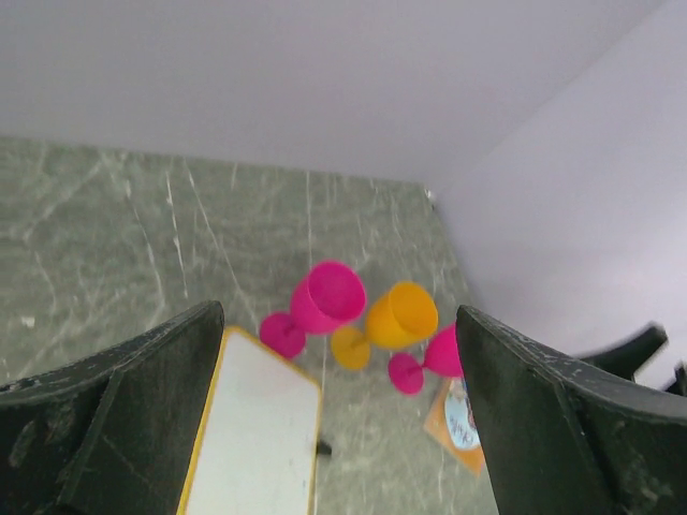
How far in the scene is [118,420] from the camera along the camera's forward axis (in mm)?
82

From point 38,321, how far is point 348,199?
22.10 inches

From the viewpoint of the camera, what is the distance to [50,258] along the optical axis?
519 millimetres

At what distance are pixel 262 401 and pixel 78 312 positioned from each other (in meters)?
0.252

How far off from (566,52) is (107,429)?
0.849 m

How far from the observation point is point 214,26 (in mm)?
502

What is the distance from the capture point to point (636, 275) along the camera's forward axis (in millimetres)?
701

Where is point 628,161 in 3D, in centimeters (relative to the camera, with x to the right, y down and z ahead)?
(48.7, -16.9, 70.7)

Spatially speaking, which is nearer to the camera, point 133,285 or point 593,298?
point 133,285

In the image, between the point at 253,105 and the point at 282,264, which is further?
the point at 282,264

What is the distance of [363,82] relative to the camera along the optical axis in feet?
2.145

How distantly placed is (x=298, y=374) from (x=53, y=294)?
31.6cm

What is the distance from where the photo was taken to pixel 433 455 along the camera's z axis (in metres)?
0.670

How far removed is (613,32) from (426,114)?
0.325m

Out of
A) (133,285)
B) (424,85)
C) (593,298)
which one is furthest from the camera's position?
(593,298)

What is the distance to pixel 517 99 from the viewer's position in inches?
31.24

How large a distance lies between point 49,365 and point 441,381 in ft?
1.933

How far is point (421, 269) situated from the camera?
34.39 inches

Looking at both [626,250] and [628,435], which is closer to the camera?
[628,435]

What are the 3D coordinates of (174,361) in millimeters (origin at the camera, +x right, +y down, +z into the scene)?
(-44, 26, 110)

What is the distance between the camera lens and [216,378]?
417 mm

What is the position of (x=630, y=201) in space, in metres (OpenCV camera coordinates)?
(0.489, -0.101, 0.705)

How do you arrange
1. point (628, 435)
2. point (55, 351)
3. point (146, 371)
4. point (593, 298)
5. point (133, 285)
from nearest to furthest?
point (628, 435) < point (146, 371) < point (55, 351) < point (133, 285) < point (593, 298)
